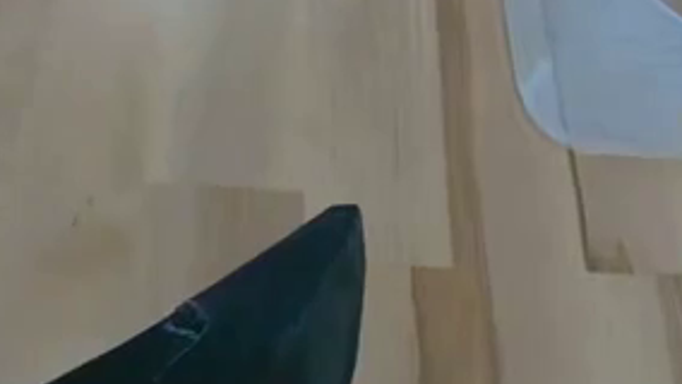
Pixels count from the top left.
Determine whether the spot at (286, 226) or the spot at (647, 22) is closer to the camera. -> the spot at (647, 22)
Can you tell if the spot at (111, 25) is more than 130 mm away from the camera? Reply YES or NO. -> YES
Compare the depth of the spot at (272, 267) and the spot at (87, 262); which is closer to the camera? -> the spot at (272, 267)
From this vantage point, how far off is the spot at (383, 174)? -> 242 mm
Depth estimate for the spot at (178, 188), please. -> 227 mm
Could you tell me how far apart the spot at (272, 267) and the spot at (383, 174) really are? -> 156 mm
